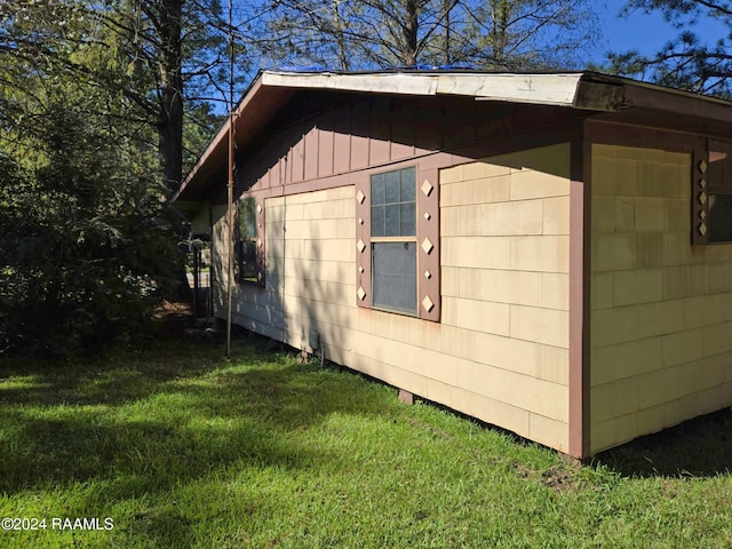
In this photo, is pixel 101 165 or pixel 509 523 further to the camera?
pixel 101 165

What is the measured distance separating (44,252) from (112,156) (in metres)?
1.91

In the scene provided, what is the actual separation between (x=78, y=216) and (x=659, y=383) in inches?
278

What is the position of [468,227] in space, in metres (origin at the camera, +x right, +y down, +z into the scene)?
(0.82, -0.38, 4.33)

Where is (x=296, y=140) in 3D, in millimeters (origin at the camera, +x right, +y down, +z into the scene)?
(-879, -1707, 6867)

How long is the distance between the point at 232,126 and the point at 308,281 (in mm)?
2232

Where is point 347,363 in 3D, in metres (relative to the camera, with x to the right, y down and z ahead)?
(-0.21, 0.98, 5.99)

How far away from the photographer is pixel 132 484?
340 cm

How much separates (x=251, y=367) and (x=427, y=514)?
4.08 m

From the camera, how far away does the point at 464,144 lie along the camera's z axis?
14.2 feet

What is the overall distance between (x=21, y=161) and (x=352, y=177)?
5254 mm

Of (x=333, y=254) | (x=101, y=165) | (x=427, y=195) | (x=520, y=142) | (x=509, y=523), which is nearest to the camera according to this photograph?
(x=509, y=523)

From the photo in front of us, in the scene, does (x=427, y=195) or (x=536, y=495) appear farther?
(x=427, y=195)

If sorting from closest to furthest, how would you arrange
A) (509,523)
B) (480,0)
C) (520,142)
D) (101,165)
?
1. (509,523)
2. (520,142)
3. (101,165)
4. (480,0)

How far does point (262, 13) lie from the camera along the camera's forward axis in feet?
35.6

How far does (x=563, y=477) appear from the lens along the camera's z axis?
345 centimetres

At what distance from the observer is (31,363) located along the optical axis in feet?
22.8

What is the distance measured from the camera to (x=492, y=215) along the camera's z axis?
4.11 metres

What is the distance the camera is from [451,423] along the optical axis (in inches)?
175

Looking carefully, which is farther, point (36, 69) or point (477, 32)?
point (477, 32)

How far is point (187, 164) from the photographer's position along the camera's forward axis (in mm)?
20656

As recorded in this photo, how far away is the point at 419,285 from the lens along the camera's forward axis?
487 cm

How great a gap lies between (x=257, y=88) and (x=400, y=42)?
6825mm
